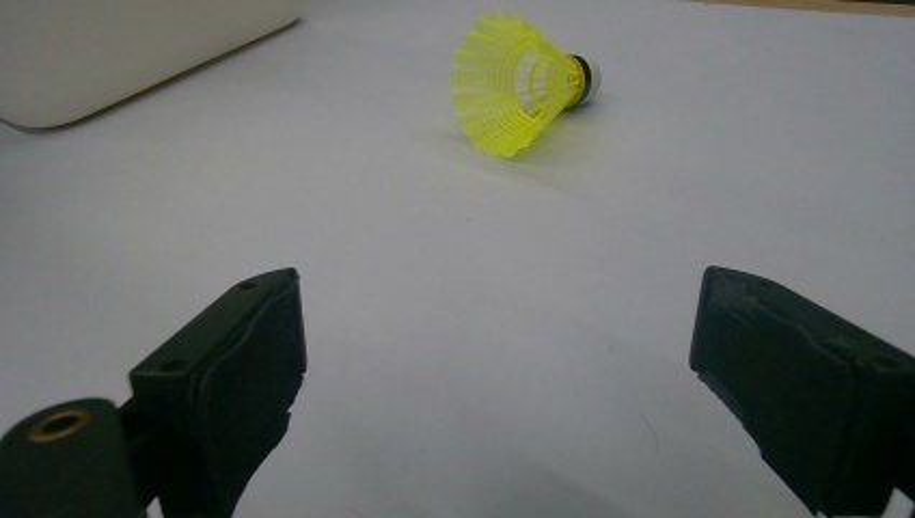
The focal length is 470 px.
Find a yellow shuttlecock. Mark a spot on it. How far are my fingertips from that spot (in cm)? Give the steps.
Where the fingertips would meet: pixel (493, 286), depth ≈ 11.2 cm
Yellow shuttlecock: pixel (519, 80), depth ≈ 25.6 cm
Forward = object depth - fingertip depth = 25.6 - 11.2 = 14.4 cm
Right of the fingertips ≈ 2.5 cm
Down from the fingertips ≈ -10.4 cm
Straight-line distance = √(forward² + right² + down²) = √(14.4² + 2.5² + (-10.4)²) = 17.9 cm
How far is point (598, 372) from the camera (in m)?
0.148
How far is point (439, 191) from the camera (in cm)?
22.2
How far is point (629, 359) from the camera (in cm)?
15.0
